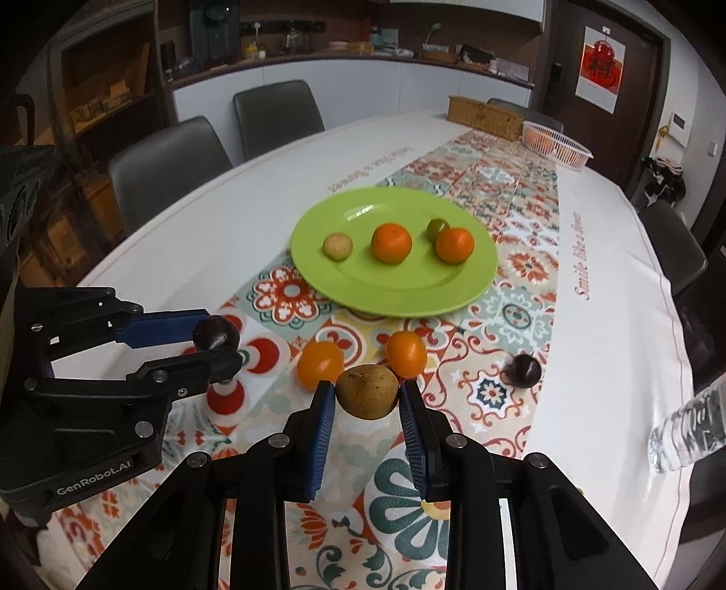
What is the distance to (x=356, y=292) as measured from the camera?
9.41 inches

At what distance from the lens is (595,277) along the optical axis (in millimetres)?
296

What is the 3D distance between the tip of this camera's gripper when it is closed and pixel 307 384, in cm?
7.2

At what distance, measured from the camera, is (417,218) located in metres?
0.332

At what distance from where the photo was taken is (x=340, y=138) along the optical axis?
0.572 metres

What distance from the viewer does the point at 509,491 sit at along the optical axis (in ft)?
0.206

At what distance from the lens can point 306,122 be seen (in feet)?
3.110

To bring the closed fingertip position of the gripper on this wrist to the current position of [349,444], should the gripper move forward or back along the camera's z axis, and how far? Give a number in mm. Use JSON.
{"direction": "forward", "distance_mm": 46}

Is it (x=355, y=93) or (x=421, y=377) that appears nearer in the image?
(x=421, y=377)

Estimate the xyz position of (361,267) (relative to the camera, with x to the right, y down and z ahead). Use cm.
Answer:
(-0.6, -4.5, 27.6)

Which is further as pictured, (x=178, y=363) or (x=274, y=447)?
(x=178, y=363)

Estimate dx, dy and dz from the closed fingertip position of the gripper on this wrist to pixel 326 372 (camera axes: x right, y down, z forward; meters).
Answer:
(-0.029, 0.004, 0.055)

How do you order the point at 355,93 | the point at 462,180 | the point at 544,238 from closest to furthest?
the point at 544,238 → the point at 462,180 → the point at 355,93

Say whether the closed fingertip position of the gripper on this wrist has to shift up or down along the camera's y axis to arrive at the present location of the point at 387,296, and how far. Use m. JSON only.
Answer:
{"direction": "up", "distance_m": 0.051}

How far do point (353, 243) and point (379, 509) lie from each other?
254 mm

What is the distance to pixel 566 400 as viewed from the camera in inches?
7.56

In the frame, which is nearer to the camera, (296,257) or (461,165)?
(296,257)

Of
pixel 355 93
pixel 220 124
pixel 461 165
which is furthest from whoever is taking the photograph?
pixel 355 93

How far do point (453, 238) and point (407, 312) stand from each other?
0.321 ft

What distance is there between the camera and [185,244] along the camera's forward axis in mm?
314

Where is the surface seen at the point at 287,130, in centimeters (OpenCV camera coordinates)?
(-31.5, -72.1, 90.2)

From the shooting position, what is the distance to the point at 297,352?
0.722 feet

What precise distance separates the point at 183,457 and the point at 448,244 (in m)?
0.299

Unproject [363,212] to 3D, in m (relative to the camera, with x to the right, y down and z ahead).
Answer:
(-0.005, -0.126, 0.334)

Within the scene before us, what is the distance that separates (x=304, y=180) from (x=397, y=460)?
0.421 meters

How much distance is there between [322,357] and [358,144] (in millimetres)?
542

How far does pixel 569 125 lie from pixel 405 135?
1.876 m
